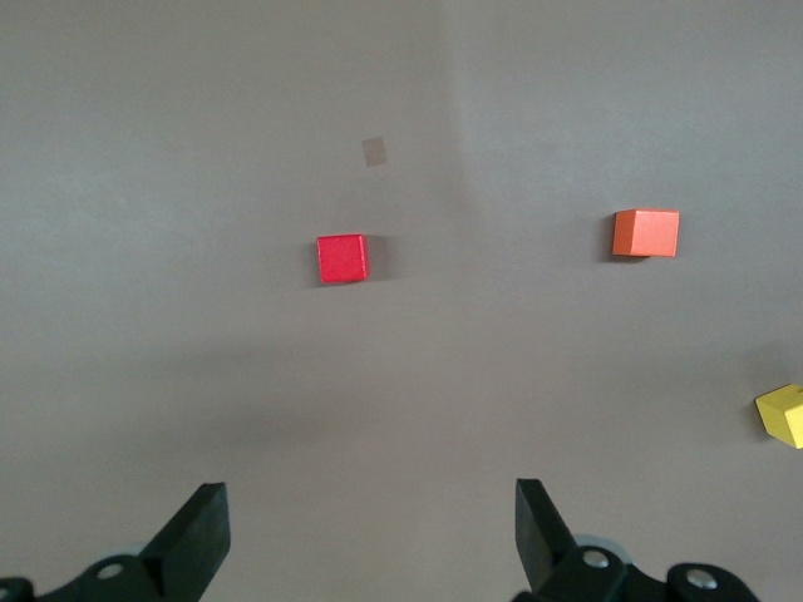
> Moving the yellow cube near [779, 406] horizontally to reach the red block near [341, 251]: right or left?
Left
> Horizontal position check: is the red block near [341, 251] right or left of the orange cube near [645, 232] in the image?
Left
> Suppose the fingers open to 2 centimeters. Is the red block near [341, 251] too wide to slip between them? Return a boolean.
True
